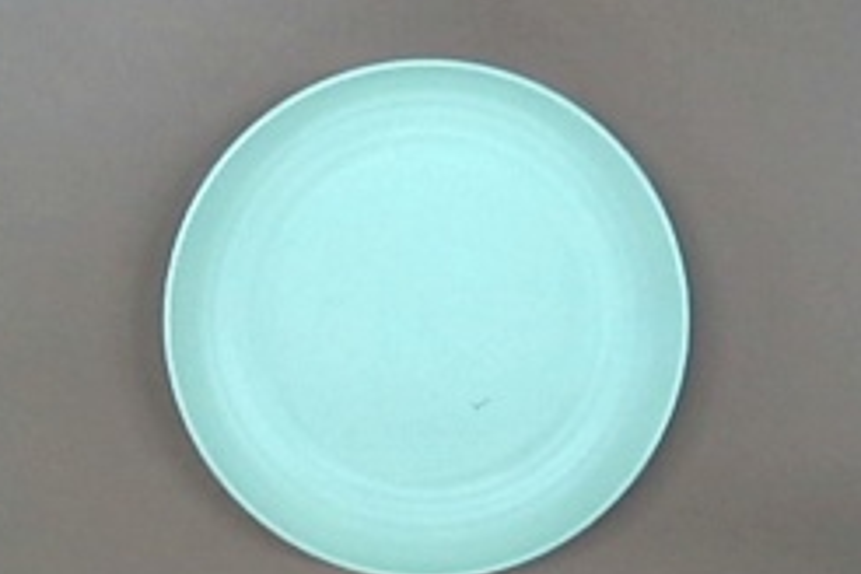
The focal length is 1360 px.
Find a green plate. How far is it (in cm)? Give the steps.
Position in the image: (421, 302)
Edges: (166, 320), (687, 320)
Apparent size = 687 - 166 = 521 px
True size ≈ 22.5 cm
Distance = focal length × true size / apparent size = 1360 × 22.5 / 521 = 58.7 cm
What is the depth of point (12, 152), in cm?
60.6
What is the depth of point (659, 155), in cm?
59.8
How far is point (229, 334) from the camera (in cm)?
59.3
